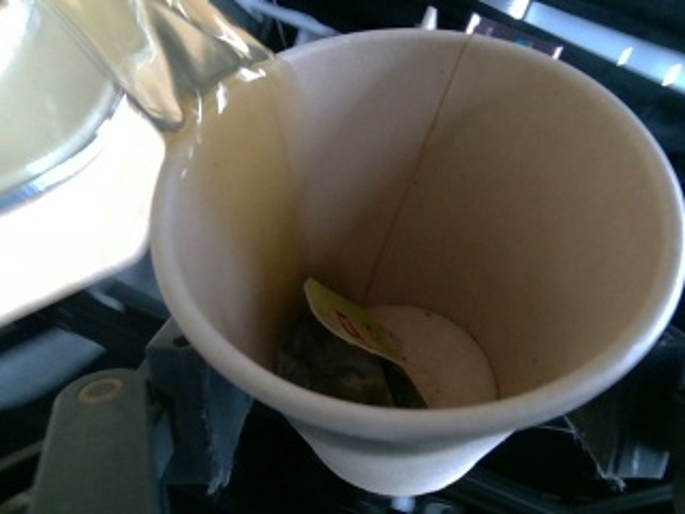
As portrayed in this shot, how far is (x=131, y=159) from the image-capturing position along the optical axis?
38.6cm

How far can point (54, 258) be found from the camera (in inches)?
13.59

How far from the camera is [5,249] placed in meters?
0.297

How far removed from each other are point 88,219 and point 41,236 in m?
0.045

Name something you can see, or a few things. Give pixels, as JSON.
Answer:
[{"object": "yellow tag", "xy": [354, 322]}, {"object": "paper cup", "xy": [418, 247]}, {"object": "tea bag", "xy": [337, 358]}]

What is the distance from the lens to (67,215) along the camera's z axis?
339 mm

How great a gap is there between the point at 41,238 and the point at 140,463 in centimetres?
33.0

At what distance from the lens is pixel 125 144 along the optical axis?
37.0 centimetres

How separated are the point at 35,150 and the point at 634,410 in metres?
0.146

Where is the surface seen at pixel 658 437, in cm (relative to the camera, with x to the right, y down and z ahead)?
(4.8, 2.7, 6.8)

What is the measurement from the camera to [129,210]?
414 mm

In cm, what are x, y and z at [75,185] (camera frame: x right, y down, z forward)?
(-18.9, -5.1, 33.4)

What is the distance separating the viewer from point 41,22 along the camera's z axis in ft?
0.411

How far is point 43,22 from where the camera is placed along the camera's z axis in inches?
4.93
